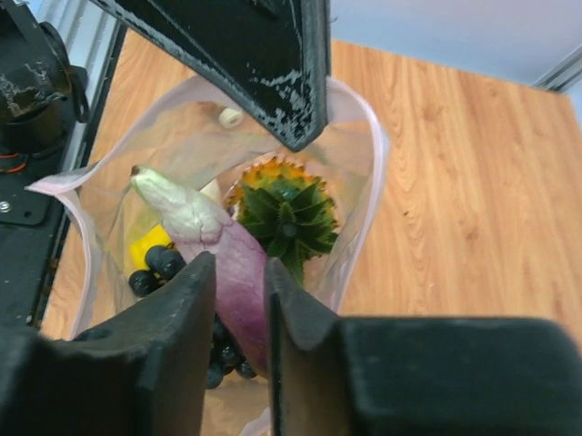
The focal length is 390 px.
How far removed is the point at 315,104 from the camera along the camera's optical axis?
4.17 inches

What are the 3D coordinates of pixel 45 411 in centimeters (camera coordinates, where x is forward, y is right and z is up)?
(3.9, -2.6, -2.0)

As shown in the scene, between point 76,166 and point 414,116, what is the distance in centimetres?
44.2

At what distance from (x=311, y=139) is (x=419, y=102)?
522 millimetres

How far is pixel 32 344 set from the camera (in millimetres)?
36

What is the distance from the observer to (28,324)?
318 millimetres

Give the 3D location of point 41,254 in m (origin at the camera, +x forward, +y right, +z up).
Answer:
(0.341, -0.232, -0.034)

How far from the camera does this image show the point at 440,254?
482 millimetres

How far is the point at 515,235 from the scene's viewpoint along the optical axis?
1.738 feet

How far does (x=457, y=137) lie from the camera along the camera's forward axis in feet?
1.883

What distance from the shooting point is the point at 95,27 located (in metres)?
0.463

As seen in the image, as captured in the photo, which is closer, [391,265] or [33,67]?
[33,67]

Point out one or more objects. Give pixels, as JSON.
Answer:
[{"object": "purple eggplant", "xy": [186, 222]}, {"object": "zipper", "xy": [59, 188]}, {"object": "pineapple", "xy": [286, 209]}]

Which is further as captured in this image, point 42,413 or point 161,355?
point 161,355

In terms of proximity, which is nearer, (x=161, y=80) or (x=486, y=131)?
(x=161, y=80)

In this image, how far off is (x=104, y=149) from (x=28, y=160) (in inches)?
2.90

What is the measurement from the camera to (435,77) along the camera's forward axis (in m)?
0.613

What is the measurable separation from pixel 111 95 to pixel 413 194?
385mm
